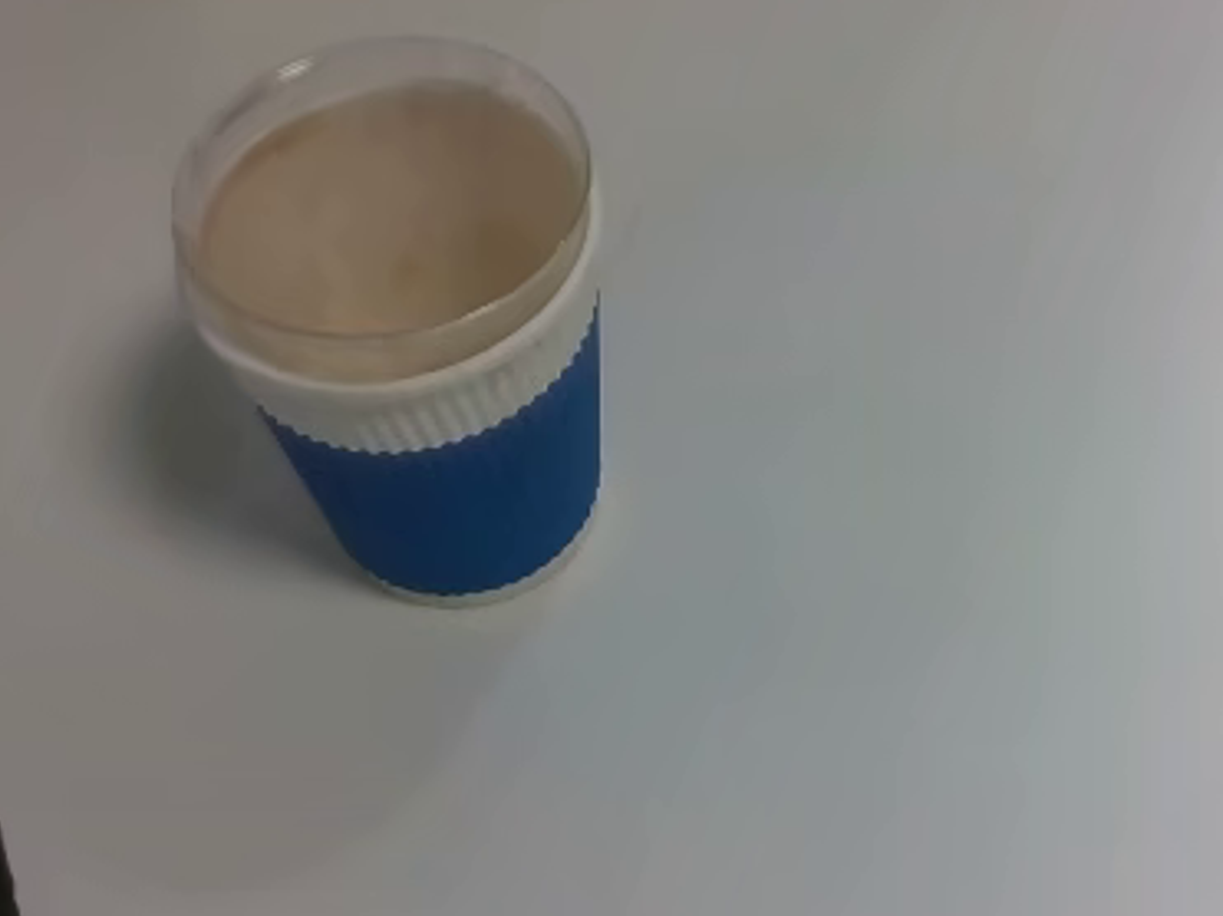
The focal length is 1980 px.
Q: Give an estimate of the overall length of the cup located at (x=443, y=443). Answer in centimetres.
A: Roughly 10.6 centimetres at its longest.
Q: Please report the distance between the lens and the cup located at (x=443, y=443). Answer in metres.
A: The cup located at (x=443, y=443) sits about 0.345 metres away.
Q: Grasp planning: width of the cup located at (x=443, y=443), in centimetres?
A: Around 6.8 centimetres across.
